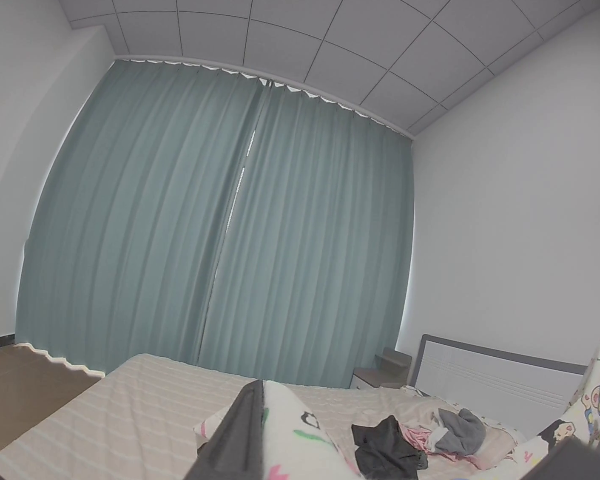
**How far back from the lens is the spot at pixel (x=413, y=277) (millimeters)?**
1949 millimeters.

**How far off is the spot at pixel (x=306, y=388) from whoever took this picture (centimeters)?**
118.8 centimeters.

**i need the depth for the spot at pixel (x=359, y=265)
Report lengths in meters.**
1.846 meters.

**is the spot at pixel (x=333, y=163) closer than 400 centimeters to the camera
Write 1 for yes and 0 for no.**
1

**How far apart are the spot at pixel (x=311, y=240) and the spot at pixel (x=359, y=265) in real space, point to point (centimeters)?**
47.7 centimeters.

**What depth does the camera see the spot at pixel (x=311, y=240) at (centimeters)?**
173.8 centimeters.

